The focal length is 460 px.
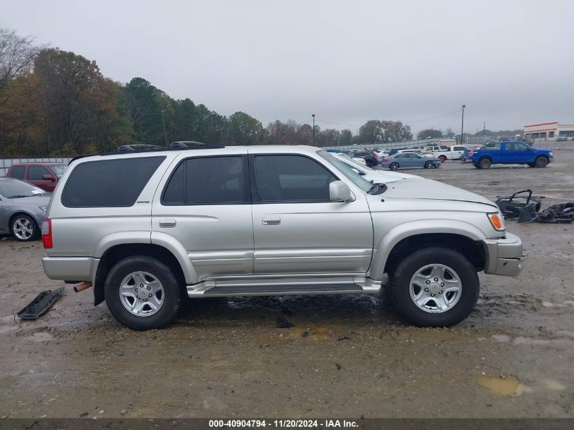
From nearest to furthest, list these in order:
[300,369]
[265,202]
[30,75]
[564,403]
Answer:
[564,403], [300,369], [265,202], [30,75]

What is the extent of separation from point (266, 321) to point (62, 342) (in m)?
2.16

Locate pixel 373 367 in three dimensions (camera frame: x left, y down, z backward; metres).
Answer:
(-0.75, 1.33, -3.96)

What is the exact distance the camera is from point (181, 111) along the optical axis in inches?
2362

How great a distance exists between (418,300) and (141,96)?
66882 millimetres

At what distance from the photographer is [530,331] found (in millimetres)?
4600

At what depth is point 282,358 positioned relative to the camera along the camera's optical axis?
13.8ft

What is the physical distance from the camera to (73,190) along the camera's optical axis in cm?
497

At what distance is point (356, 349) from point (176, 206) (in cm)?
232

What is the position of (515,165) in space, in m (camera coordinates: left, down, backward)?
(-17.10, -3.72, -34.17)

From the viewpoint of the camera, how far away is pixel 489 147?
31.7 meters

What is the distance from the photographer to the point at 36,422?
334cm

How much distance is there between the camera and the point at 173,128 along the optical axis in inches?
2368

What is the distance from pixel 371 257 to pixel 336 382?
1.37 m

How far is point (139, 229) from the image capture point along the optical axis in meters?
4.73

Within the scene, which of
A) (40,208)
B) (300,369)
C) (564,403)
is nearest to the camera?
(564,403)

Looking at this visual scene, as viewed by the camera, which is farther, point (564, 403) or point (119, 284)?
point (119, 284)

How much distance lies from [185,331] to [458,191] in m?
3.54

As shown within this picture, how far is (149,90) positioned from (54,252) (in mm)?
67391

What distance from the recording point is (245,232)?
464 centimetres

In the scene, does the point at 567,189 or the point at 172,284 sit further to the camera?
the point at 567,189

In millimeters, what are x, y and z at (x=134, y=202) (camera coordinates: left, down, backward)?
(1613, -130, -4835)

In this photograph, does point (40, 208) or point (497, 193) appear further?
point (497, 193)
